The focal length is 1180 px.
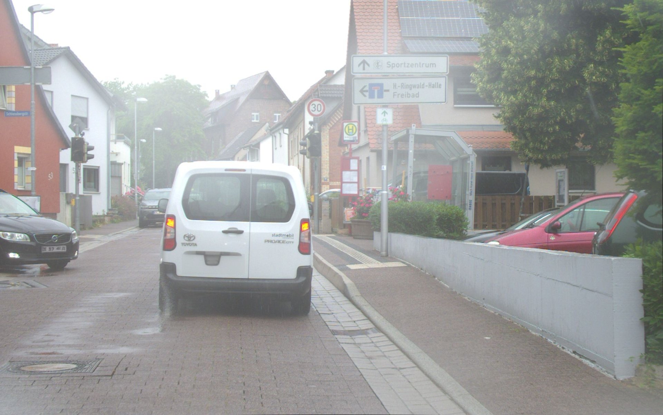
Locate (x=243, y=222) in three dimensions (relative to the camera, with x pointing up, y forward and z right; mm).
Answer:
(-214, 13062, -942)

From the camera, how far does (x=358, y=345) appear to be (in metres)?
11.4

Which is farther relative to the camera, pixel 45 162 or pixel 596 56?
pixel 45 162

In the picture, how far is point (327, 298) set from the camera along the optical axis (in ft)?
52.7

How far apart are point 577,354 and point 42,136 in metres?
31.5

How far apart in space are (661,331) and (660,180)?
121cm

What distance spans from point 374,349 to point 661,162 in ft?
11.1

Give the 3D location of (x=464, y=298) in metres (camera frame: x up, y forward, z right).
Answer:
(-1.16, 14.40, 1.64)

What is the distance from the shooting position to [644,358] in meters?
8.80

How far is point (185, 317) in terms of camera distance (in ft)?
43.1

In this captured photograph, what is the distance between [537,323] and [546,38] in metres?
14.5

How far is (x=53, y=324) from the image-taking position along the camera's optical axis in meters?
12.5

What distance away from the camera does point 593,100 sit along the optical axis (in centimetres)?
2486

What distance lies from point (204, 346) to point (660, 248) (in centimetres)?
421

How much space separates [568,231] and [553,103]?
6.25 m

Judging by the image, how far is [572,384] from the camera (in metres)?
8.90

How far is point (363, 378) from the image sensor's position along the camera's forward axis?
31.0 ft

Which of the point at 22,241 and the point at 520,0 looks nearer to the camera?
the point at 22,241

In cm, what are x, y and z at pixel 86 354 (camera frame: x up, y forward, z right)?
(-131, 1033, -212)

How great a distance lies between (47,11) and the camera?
107ft

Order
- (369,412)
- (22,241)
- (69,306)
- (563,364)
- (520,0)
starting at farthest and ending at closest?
1. (520,0)
2. (22,241)
3. (69,306)
4. (563,364)
5. (369,412)

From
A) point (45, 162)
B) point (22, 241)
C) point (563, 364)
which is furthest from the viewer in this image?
point (45, 162)
